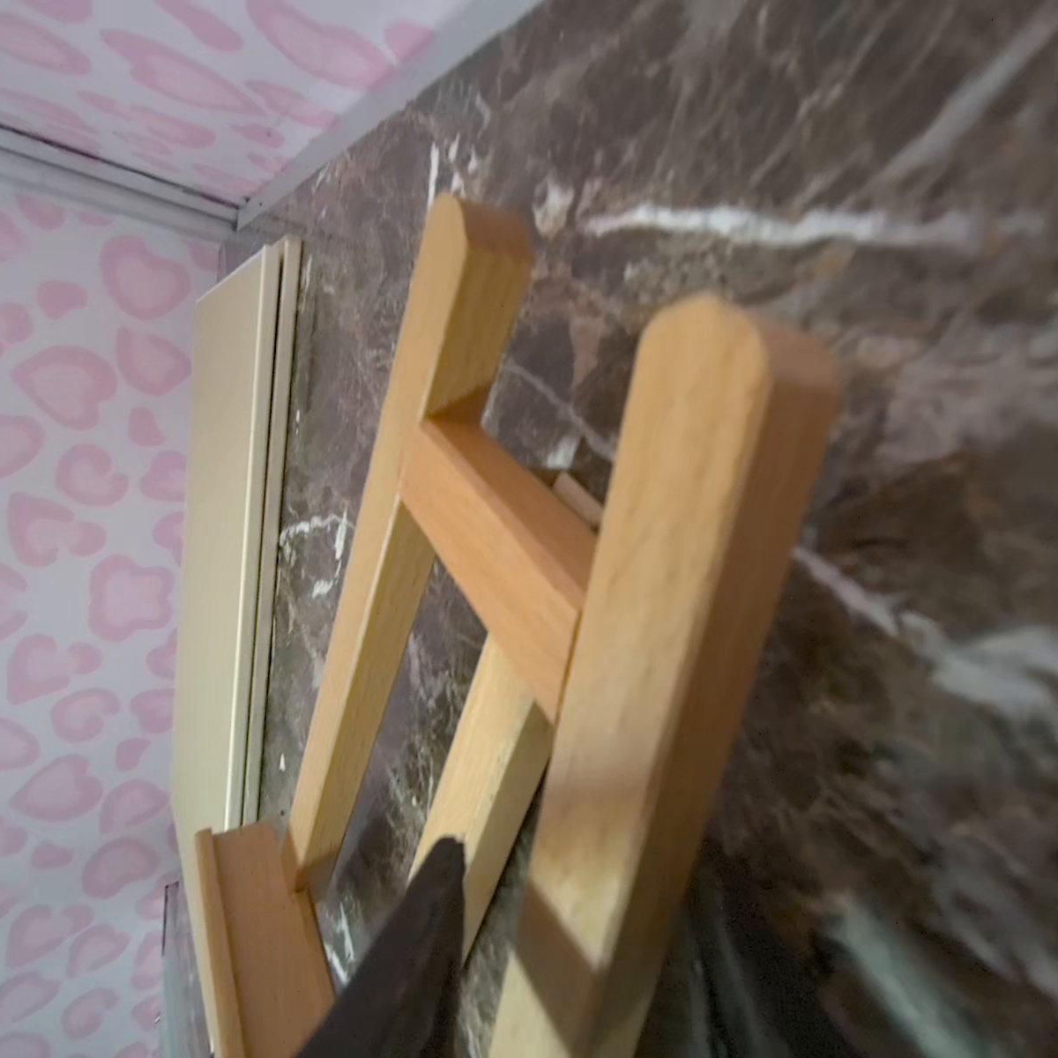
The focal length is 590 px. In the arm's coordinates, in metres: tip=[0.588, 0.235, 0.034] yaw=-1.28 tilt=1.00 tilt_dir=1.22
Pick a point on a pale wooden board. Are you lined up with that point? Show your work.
Pale wooden board: at (736, 383)
Going straight down, the gripper lands at: (572, 869)
Error right in the picture ≈ 0.041 m
Error up in the picture ≈ 0.062 m
Picture right, in the arm's axes = (cos(yaw), sin(yaw)) = (cos(-1.28), sin(-1.28)) = (0.287, -0.958)
Picture up, in the arm's axes = (-sin(yaw), cos(yaw)) = (0.958, 0.287)
Move = error right × picture right + error up × picture up = 0.041 × (0.287, -0.958) + 0.062 × (0.958, 0.287) = (0.071, -0.021) m
Goal = tip + move = (0.588, 0.235) + (0.071, -0.021) = (0.659, 0.214) m
Distance to move = √(0.071² + (-0.021)²) = 0.074 m
Lined up (within 0.02 m)? 0.074 ≥ 0.02, so no
